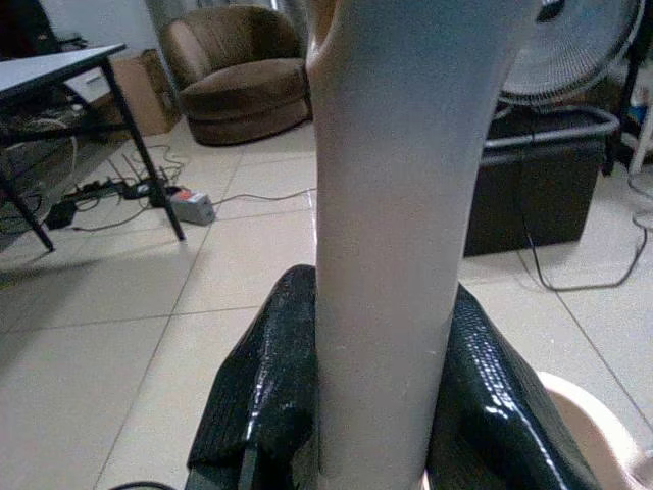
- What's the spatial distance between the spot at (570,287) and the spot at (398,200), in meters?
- The distance of the spot at (570,287) from the spot at (398,200) is about 1.086 m.
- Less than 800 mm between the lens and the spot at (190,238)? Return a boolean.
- false
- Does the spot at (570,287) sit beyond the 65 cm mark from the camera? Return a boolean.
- true
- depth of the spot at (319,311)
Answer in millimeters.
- Looking through the camera, the spot at (319,311) is about 65 mm away.
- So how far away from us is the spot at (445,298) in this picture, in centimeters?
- In this image, the depth of the spot at (445,298) is roughly 6.0 cm.
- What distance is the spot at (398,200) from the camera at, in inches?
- The range from the camera to the spot at (398,200) is 2.1 in.
